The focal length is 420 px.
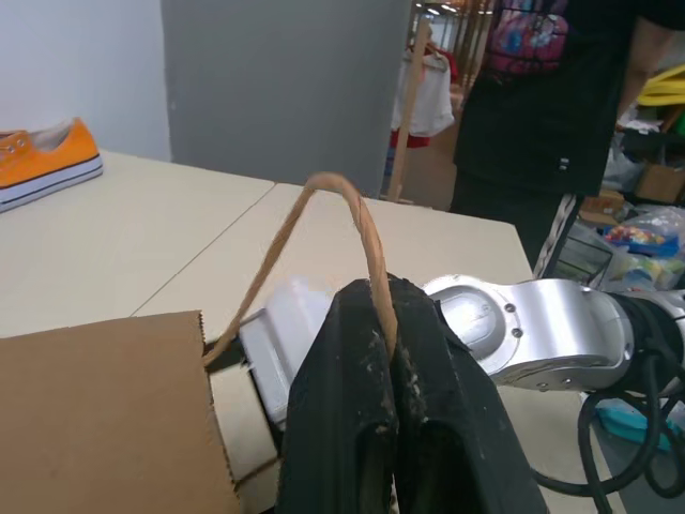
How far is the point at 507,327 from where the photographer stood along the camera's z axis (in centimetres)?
21.6

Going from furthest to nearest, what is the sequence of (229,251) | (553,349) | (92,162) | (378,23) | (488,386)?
1. (378,23)
2. (92,162)
3. (229,251)
4. (553,349)
5. (488,386)

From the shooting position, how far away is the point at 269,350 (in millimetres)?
133

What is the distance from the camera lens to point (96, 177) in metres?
0.60

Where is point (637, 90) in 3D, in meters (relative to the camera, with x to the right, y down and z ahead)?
(0.614, -0.350, 0.871)

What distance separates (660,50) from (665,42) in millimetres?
15

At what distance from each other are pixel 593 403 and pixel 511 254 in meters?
0.32

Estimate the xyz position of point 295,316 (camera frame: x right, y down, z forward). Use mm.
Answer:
(-15, 18, 131)

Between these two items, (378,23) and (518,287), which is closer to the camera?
(518,287)

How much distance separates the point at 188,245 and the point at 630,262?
55.50 inches

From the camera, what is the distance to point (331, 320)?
0.234 feet

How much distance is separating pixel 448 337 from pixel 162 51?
0.96 metres

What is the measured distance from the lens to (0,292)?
14.31 inches

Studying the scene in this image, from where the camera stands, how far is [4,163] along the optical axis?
19.31 inches

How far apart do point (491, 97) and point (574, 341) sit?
2.752ft

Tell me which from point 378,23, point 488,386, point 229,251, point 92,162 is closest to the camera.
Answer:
point 488,386

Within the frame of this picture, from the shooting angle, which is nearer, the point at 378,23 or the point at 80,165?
the point at 80,165

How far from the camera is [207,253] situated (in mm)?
457

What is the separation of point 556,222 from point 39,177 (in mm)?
999

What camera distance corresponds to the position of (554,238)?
3.318 ft

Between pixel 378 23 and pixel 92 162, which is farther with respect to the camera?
pixel 378 23

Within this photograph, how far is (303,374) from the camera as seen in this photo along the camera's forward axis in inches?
2.60

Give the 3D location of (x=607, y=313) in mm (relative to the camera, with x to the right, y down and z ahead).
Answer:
(143, 30, 227)
